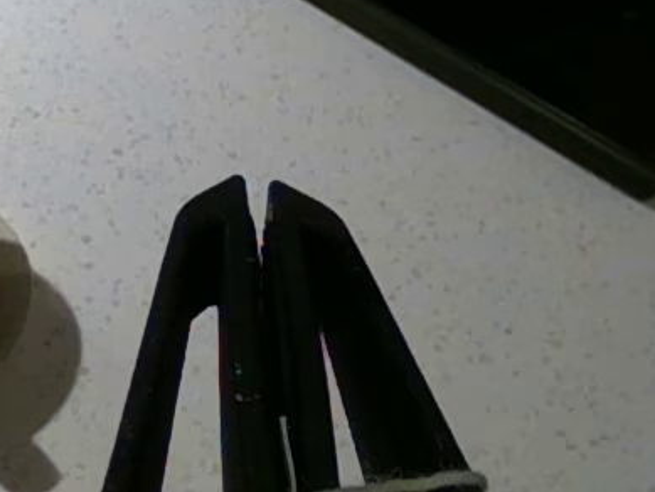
1. What's the distance to pixel (586, 395) from the camera position?
Options: 369 millimetres | 191 millimetres
369 millimetres
2. Where along the depth axis is pixel (303, 167), counting from the camera?
Options: 137 millimetres | 242 millimetres | 428 millimetres
428 millimetres
3. Which is nearest the camera out of pixel (590, 314) and pixel (310, 42)?
Options: pixel (590, 314) | pixel (310, 42)
pixel (590, 314)
